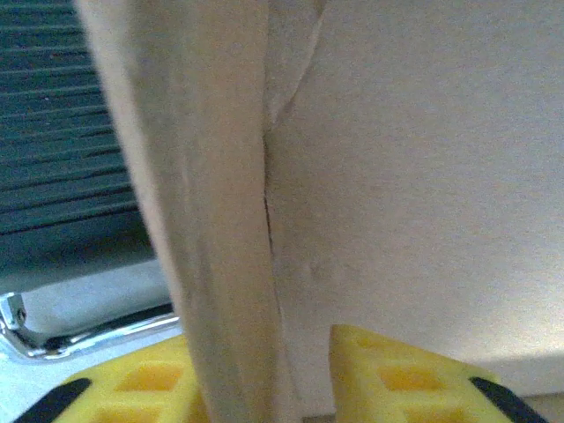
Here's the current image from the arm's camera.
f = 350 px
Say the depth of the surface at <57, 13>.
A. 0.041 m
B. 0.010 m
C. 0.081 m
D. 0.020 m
C.
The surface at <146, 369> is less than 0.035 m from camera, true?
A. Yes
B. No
B.
